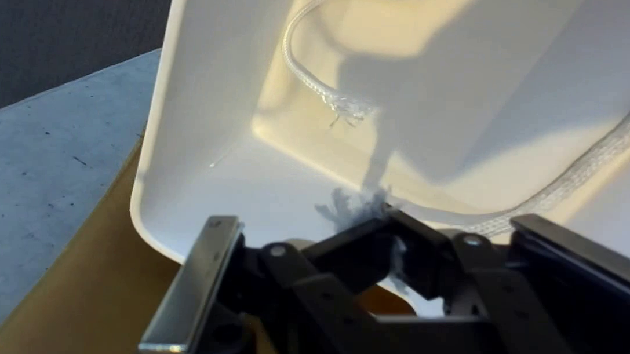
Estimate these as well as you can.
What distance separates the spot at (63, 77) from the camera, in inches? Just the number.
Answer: 50.2
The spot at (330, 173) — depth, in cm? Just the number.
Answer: 37.2
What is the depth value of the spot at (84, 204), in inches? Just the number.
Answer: 21.1
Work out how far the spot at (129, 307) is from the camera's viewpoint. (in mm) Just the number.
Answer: 283
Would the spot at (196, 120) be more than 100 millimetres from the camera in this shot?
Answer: yep
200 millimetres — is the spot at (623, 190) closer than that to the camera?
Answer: nope
